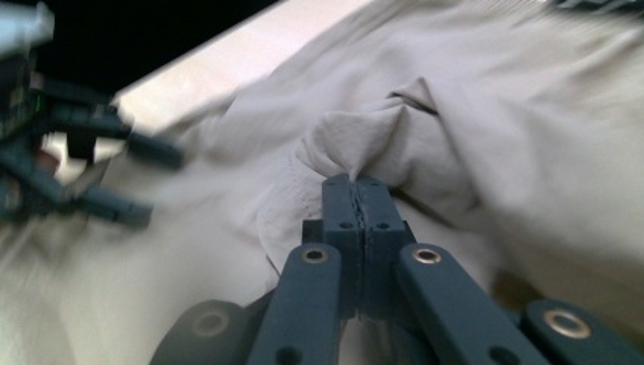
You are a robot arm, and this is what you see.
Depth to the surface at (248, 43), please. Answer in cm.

It's roughly 40.2 cm from the lens.

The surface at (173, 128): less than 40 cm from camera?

Yes.

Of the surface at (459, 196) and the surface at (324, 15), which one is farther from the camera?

That would be the surface at (324, 15).

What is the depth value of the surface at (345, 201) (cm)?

Its depth is about 10.1 cm.

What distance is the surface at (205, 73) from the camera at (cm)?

Maybe 37.3 cm.

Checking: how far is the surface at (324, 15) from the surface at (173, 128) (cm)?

23.8 cm

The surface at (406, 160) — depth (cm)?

About 15.3 cm from the camera.

